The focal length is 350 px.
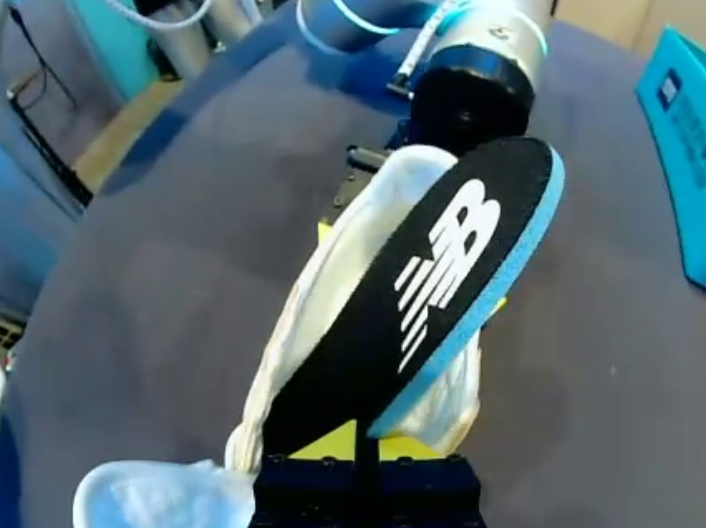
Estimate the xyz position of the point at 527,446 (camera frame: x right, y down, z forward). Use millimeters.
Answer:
(114, 117, 185)

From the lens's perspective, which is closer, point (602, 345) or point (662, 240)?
point (602, 345)

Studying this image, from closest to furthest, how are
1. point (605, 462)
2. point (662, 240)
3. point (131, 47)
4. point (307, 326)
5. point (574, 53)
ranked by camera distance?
point (307, 326), point (605, 462), point (662, 240), point (574, 53), point (131, 47)

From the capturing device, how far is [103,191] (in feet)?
1.083

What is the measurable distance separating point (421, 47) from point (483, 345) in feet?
0.797

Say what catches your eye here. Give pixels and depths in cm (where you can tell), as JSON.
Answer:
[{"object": "insole", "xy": [428, 287]}, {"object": "shoe", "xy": [304, 310], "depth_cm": 13.8}]

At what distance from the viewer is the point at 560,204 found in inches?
10.63

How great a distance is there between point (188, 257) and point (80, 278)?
0.139 metres

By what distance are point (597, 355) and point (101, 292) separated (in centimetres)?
42.5

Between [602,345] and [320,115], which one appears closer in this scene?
[602,345]

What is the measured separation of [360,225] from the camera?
145mm

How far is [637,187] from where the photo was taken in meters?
0.277

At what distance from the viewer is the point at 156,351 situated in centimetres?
23.6

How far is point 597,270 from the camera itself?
0.781ft

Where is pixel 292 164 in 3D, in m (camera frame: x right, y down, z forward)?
(-0.056, -0.092, 0.311)

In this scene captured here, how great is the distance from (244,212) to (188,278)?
74 millimetres

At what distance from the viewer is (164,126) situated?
1.214 feet

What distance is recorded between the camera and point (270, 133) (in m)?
0.336
